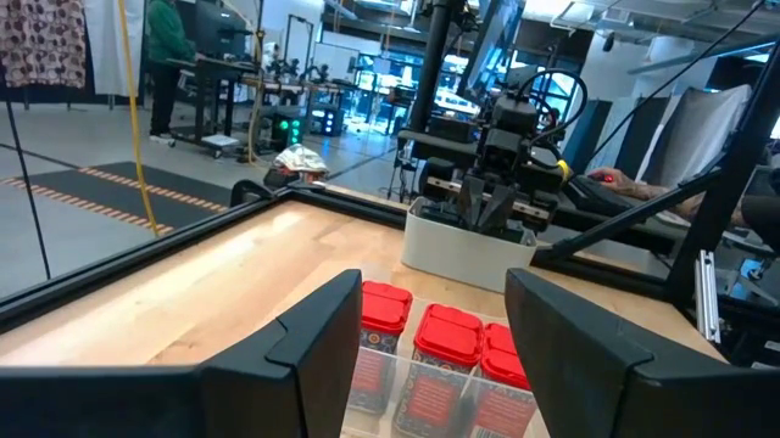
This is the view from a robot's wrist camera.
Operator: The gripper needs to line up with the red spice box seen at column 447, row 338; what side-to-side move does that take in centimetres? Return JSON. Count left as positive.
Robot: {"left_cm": -2.9}
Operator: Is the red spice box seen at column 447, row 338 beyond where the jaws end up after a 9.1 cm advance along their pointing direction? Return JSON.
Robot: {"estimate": true}
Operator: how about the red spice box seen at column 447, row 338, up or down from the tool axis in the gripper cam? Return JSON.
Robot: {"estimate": "down"}
